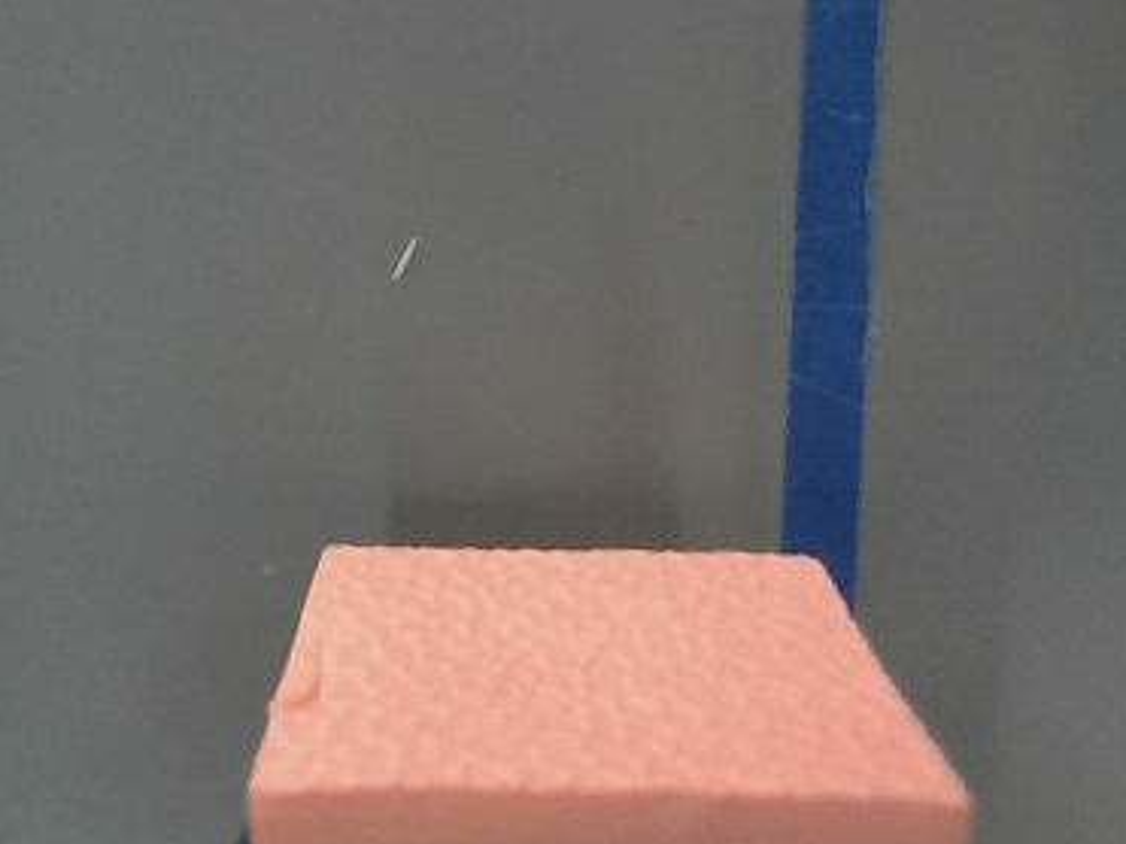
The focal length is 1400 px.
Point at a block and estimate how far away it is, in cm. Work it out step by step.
Location: (596, 806)
Edges: (250, 806), (969, 806)
Size in the image = 969 - 250 = 719 px
Real size ≈ 6.2 cm
Distance = focal length · real size / size in the image = 1400 · 6.2 / 719 = 12.1 cm
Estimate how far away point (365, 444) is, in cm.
18.3
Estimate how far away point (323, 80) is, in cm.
18.0
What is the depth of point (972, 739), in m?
0.18
